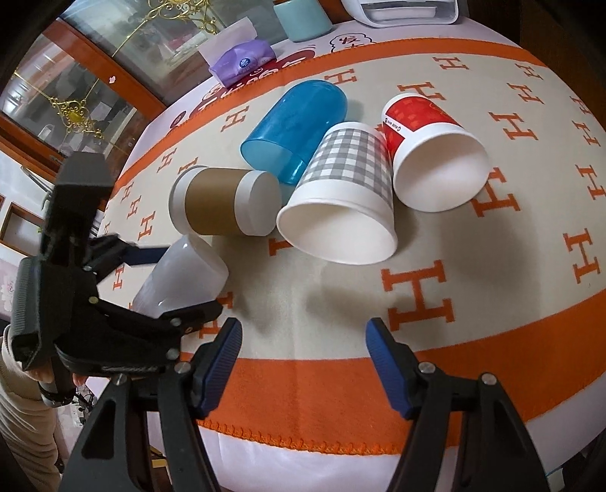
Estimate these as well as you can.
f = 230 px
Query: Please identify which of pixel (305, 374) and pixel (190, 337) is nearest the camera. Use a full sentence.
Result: Of pixel (305, 374) and pixel (190, 337), the shallower in depth is pixel (305, 374).
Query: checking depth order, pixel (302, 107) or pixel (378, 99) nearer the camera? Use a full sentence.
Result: Measured from the camera, the closer of pixel (302, 107) and pixel (378, 99) is pixel (302, 107).
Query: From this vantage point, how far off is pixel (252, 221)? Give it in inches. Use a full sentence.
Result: The range from the camera to pixel (252, 221) is 6.4 inches.
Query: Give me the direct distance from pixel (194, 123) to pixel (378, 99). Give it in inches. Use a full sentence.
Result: The distance of pixel (194, 123) from pixel (378, 99) is about 14.0 inches.
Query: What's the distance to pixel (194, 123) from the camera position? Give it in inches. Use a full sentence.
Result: The depth of pixel (194, 123) is 14.5 inches.
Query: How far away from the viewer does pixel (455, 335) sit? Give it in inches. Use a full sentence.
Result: The depth of pixel (455, 335) is 4.7 inches.
